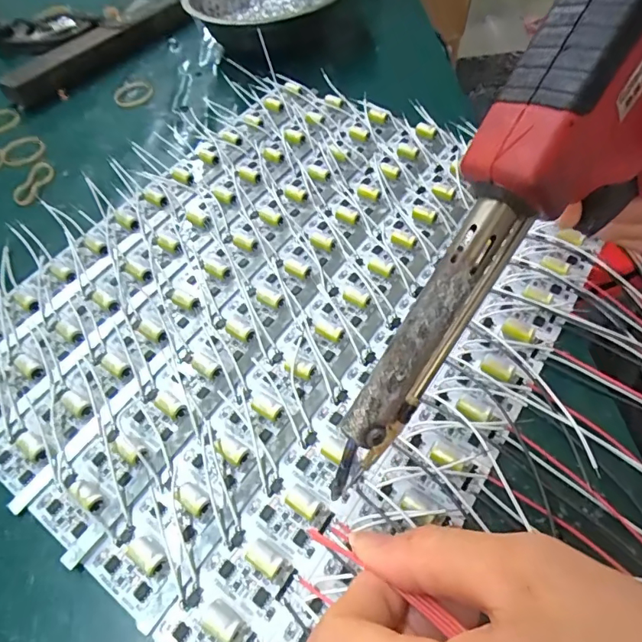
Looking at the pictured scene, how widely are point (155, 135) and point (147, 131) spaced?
1.2 centimetres

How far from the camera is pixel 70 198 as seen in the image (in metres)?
0.30

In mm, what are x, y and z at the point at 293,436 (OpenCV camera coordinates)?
(-11, 47, 191)

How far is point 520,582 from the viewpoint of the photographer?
4.27 inches

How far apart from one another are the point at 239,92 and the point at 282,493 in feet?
0.97

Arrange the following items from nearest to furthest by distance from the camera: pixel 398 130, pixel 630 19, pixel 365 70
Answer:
pixel 630 19 → pixel 398 130 → pixel 365 70

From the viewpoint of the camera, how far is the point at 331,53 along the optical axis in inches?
16.39

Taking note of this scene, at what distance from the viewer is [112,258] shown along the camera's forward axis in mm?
256

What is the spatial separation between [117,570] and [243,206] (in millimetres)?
192

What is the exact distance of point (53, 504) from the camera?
0.606 ft

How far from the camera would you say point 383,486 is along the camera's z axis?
17.6 centimetres

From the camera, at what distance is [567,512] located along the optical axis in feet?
0.56

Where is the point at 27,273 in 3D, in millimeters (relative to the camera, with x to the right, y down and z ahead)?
(-162, -26, 260)

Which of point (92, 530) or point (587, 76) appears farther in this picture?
point (92, 530)

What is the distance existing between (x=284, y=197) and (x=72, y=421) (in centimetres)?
16.2

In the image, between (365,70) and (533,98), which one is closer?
(533,98)

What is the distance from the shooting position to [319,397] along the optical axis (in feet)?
0.66

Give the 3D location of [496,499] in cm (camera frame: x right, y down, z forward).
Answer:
(6.5, 6.6, 17.4)

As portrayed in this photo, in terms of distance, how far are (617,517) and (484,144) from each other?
137 mm

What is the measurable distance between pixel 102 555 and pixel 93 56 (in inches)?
16.05

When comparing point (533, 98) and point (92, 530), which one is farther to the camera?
point (92, 530)

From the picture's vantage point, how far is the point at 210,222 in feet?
0.88

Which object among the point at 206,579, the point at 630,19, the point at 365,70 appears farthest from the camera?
the point at 365,70
